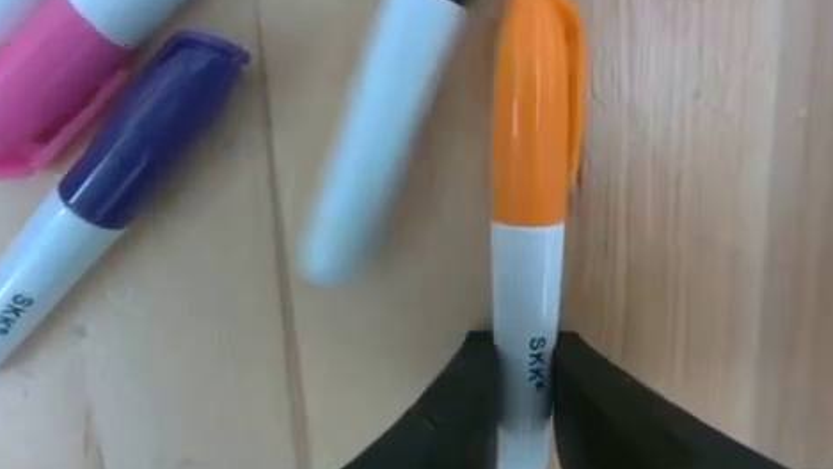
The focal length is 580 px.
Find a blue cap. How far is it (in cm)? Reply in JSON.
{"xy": [171, 103], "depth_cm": 8.1}
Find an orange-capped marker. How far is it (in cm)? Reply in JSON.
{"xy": [542, 55], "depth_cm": 7.8}
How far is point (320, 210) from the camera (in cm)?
8.8
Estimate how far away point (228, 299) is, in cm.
9.6
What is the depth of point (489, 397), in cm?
8.0
